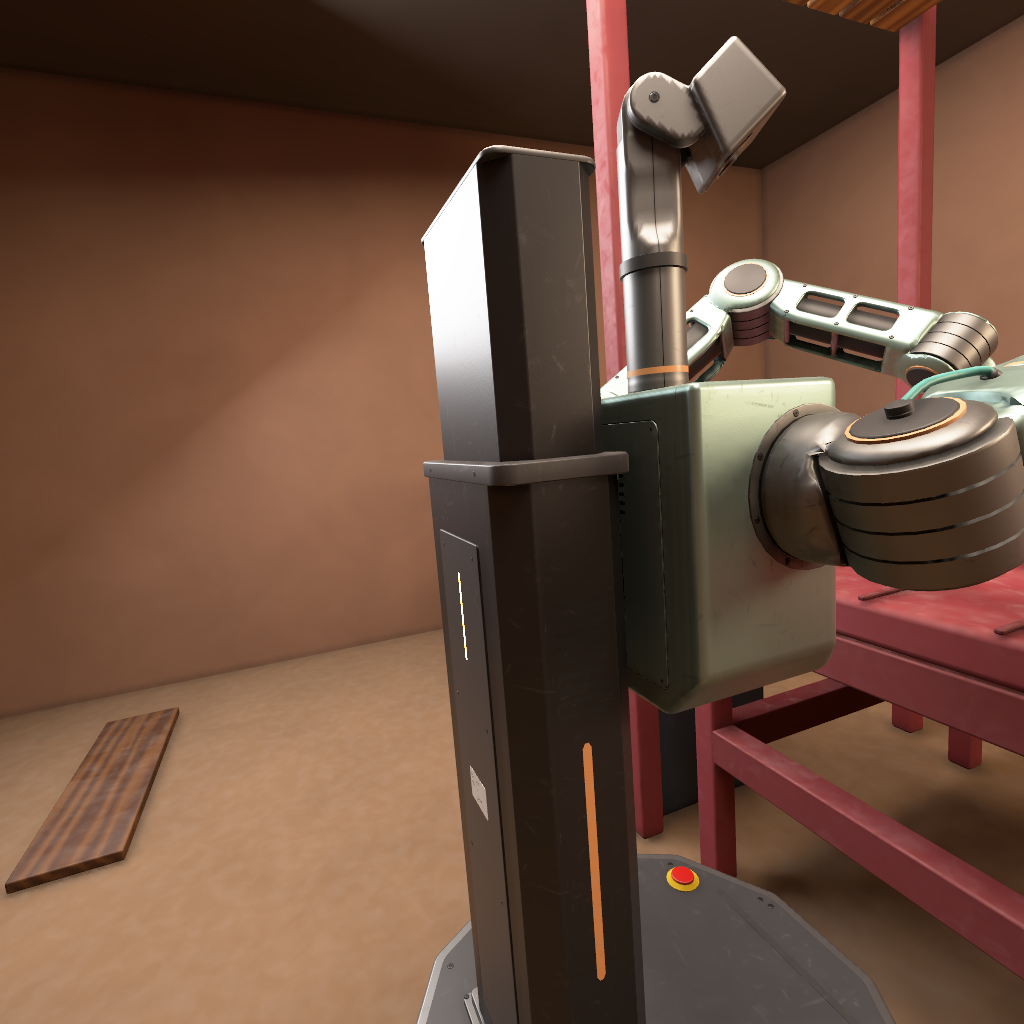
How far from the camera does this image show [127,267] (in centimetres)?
225.0

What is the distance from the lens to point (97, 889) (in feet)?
4.21

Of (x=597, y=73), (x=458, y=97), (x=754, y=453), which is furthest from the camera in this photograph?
(x=458, y=97)

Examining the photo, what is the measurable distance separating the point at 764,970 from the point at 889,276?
3098 mm

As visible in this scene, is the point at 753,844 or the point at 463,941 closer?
the point at 463,941

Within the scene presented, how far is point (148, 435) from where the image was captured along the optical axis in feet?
7.64

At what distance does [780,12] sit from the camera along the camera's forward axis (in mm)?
2083

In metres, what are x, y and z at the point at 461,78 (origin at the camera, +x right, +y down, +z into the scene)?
(-0.206, -1.770, 2.320)

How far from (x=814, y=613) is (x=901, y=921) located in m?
1.01

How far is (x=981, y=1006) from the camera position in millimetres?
890

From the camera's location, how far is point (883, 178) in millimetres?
2750

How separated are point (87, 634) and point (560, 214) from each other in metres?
2.68

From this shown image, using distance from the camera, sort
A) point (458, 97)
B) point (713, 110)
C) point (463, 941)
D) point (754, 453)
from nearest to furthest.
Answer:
point (754, 453) < point (713, 110) < point (463, 941) < point (458, 97)

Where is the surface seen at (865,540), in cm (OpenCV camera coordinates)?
(22.7, 1.8, 36.5)

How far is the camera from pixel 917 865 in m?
0.76

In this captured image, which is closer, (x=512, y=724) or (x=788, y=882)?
(x=512, y=724)

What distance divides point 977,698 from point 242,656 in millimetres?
2605

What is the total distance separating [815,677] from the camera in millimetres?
2042

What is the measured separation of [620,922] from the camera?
481mm

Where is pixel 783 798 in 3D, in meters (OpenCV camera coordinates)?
(0.460, 0.485, 0.962)

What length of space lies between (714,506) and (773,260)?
3.61 meters

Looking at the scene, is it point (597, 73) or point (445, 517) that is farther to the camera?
point (597, 73)

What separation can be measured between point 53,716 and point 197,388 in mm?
1403
